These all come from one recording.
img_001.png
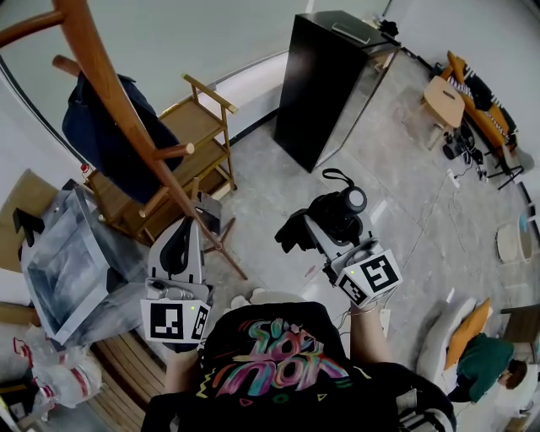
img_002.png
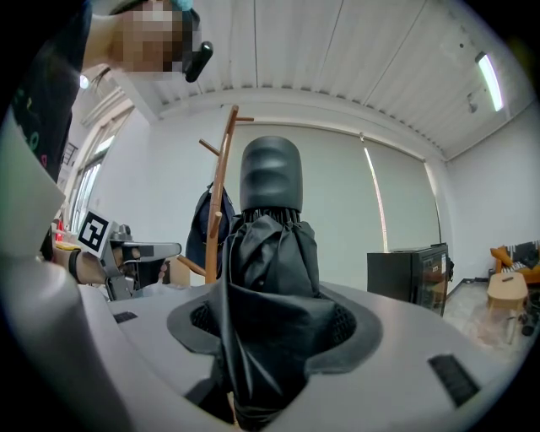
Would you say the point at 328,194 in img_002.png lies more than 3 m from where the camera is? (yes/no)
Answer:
No.
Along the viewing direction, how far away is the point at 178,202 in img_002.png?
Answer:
1.01 m.
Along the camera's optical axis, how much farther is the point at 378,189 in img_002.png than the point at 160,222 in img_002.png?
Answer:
0.38 m.
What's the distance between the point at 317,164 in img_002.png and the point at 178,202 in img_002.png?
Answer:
1.50 m.
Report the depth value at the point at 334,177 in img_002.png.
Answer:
1.34 m.
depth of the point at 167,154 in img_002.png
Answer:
1.12 m.
